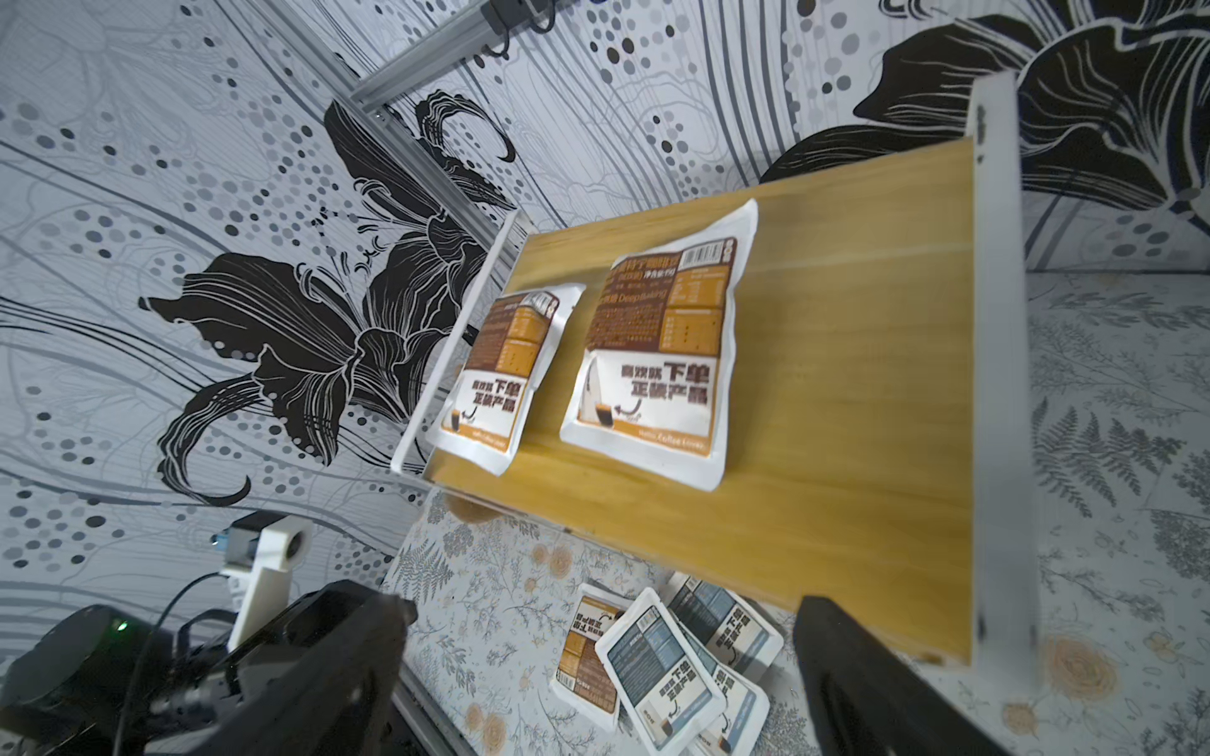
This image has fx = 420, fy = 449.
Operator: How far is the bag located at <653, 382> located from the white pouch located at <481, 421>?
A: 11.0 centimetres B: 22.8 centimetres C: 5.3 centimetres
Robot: A
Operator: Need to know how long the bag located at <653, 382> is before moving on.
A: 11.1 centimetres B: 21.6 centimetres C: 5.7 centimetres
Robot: A
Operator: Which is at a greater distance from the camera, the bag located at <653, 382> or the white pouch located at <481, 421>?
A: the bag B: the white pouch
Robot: B
